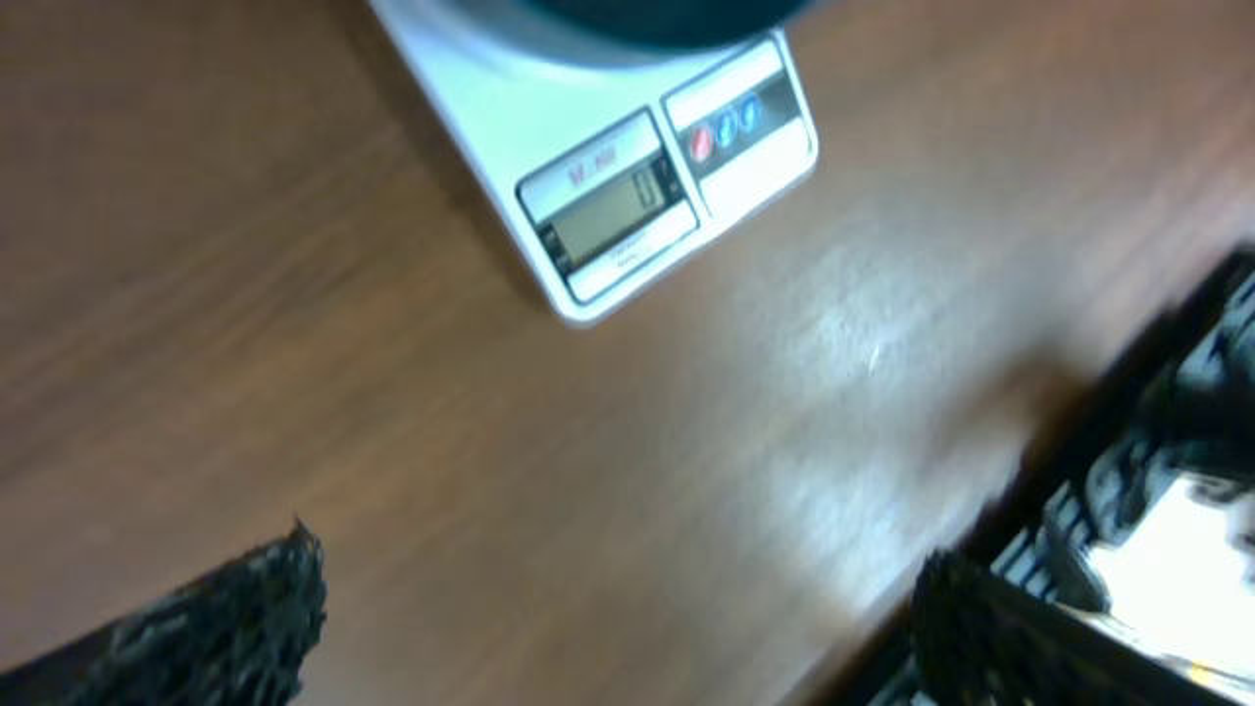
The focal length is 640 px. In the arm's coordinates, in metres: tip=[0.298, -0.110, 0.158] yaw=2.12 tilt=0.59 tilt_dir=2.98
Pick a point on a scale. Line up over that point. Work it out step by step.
Scale: at (630, 146)
Spot straight below the gripper: (452, 426)
Gap right in the picture ≈ 0.067 m
Gap up in the picture ≈ 0.114 m
Picture right, in the arm's axes = (cos(yaw), sin(yaw)) = (cos(2.12), sin(2.12)) = (-0.522, 0.853)
Picture up, in the arm's axes = (-sin(yaw), cos(yaw)) = (-0.853, -0.522)
Move = gap right × picture right + gap up × picture up = 0.067 × (-0.522, 0.853) + 0.114 × (-0.853, -0.522) = (-0.132, -0.002) m
Goal = tip + move = (0.298, -0.110) + (-0.132, -0.002) = (0.166, -0.112) m
Length of the move = √((-0.132)² + (-0.002)²) = 0.132 m
Already lined up (within 0.02 m)? 0.132 ≥ 0.02, so no
